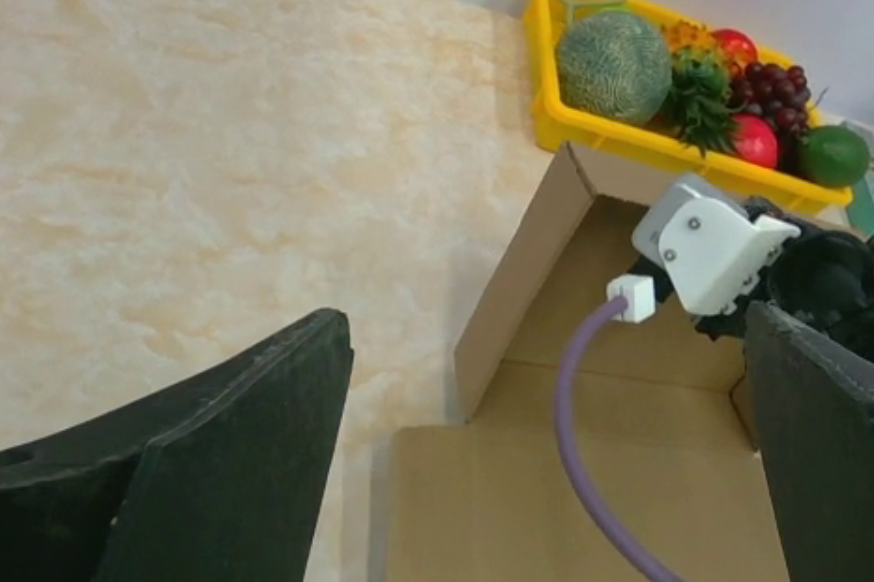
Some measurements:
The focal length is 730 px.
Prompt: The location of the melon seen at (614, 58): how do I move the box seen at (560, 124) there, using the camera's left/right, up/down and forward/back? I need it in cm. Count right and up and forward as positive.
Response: +5.0, +5.9, -1.2

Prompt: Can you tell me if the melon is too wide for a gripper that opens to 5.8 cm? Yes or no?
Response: yes

